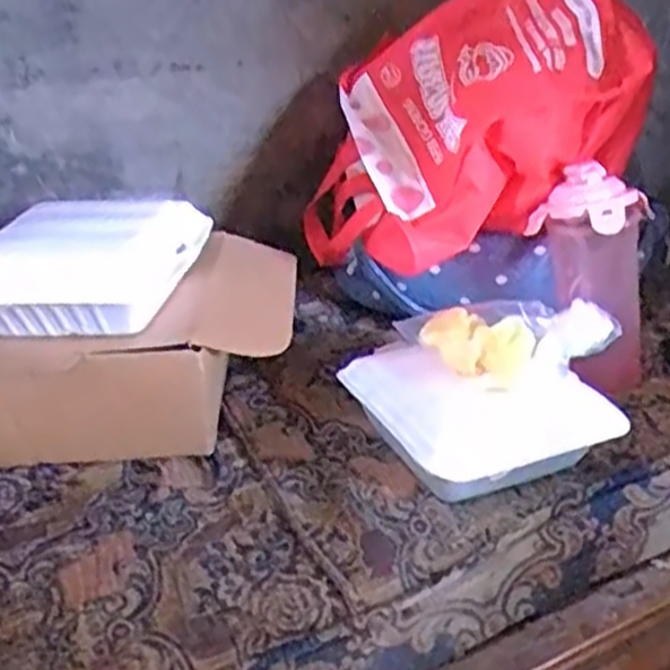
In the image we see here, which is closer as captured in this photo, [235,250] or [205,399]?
[205,399]

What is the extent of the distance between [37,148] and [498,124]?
0.463 meters

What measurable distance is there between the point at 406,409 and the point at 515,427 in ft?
0.278

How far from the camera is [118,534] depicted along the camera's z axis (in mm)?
630

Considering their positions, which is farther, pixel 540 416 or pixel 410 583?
pixel 540 416

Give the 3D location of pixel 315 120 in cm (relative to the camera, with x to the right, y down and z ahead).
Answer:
(-2.3, -26.3, 104.0)

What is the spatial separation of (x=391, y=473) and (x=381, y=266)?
274mm

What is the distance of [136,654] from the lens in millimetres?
542

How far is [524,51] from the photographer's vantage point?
811 mm

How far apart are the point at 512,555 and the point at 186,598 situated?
0.231 metres

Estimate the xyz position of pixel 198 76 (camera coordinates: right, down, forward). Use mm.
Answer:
(-143, -271, 892)

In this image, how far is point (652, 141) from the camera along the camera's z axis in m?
1.286

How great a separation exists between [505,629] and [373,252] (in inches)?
16.25

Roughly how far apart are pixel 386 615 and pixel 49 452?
32.1 cm

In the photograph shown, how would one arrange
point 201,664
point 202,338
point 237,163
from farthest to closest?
1. point 237,163
2. point 202,338
3. point 201,664

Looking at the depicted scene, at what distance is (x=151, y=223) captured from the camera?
0.724m

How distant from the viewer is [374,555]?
1.992ft

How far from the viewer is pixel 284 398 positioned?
767mm

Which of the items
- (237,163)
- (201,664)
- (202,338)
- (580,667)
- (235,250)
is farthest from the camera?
(237,163)

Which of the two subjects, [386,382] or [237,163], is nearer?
[386,382]

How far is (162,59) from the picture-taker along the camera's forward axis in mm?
839

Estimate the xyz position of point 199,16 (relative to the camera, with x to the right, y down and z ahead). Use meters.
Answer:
(-0.135, -0.317, 0.846)

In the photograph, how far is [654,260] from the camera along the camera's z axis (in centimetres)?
92.6
